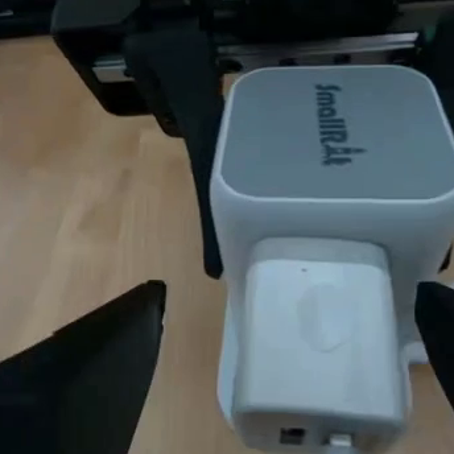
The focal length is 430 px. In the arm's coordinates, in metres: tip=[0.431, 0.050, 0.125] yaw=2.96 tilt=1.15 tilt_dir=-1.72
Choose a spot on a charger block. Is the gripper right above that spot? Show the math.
Charger block: pixel (314, 320)
Where the gripper would land: (288, 300)
Error right in the picture ~ 0.005 m
Error up in the picture ~ -0.014 m
Picture right, in the arm's axes = (cos(yaw), sin(yaw)) = (cos(2.96), sin(2.96)) = (-0.984, 0.181)
Picture up, in the arm's axes = (-sin(yaw), cos(yaw)) = (-0.181, -0.984)
Move = error right * picture right + error up * picture up = 0.005 * (-0.984, 0.181) + (-0.014) * (-0.181, -0.984) = (-0.002, 0.015) m
Goal = tip + move = (0.431, 0.050) + (-0.002, 0.015) = (0.429, 0.065) m
Distance to move = sqrt((-0.002)**2 + 0.015**2) = 0.015 m
Lined up (within 0.02 m)? 0.015 < 0.02, so yes
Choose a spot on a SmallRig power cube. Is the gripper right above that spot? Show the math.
SmallRig power cube: pixel (331, 116)
Where the gripper would land: (288, 300)
Error right in the picture ~ 0.014 m
Error up in the picture ~ 0.036 m
Picture right, in the arm's axes = (cos(yaw), sin(yaw)) = (cos(2.96), sin(2.96)) = (-0.984, 0.181)
Picture up, in the arm's axes = (-sin(yaw), cos(yaw)) = (-0.181, -0.984)
Move = error right * picture right + error up * picture up = 0.014 * (-0.984, 0.181) + 0.036 * (-0.181, -0.984) = (-0.020, -0.033) m
Goal = tip + move = (0.431, 0.050) + (-0.020, -0.033) = (0.411, 0.017) m
Distance to move = sqrt((-0.020)**2 + (-0.033)**2) = 0.039 m
Lined up (within 0.02 m)? 0.039 >= 0.02, so no
